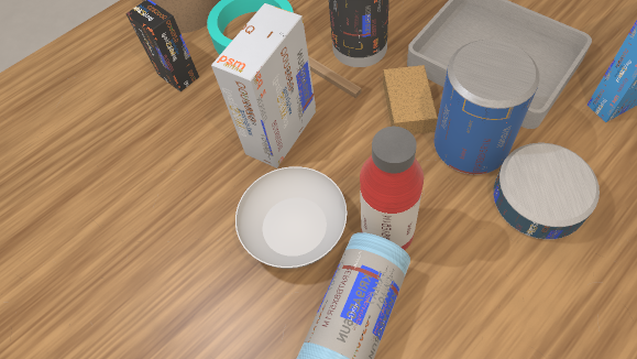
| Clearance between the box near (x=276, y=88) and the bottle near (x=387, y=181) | 103 mm |
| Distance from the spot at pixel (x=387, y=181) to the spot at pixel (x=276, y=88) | 143 mm |
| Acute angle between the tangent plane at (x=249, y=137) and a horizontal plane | 90 degrees |
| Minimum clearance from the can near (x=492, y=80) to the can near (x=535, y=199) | 4 mm |
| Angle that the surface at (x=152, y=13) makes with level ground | 0 degrees |
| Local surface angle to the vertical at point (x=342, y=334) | 87 degrees |
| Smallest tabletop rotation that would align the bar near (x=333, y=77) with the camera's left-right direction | 41 degrees |
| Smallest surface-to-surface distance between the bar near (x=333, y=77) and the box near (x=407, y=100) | 24 mm |
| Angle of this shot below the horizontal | 59 degrees |
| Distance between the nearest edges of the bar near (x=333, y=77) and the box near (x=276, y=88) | 39 mm |
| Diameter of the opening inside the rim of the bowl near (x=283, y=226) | 95 mm |
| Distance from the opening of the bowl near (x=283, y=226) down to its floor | 24 mm |
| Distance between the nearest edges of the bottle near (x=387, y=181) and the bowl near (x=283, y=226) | 12 mm |
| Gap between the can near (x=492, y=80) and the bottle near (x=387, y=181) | 66 mm |
